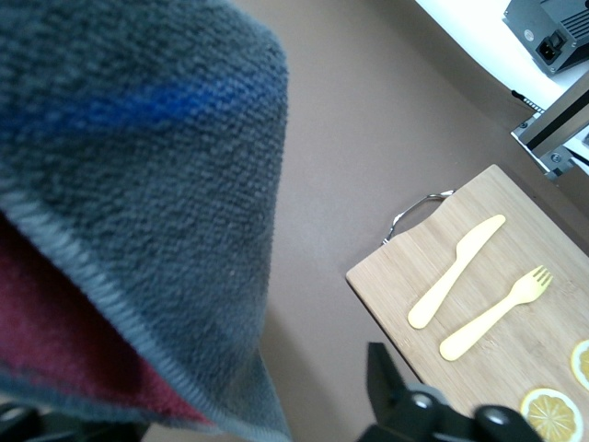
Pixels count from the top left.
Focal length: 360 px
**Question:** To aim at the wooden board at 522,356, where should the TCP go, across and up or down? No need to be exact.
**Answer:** right: 26 centimeters, down: 11 centimeters

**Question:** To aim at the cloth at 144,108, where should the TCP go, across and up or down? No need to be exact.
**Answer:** left: 2 centimeters, up: 9 centimeters

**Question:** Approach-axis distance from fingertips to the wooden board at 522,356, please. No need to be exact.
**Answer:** 21 centimeters

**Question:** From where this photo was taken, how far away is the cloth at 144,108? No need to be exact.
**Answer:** 7 centimeters

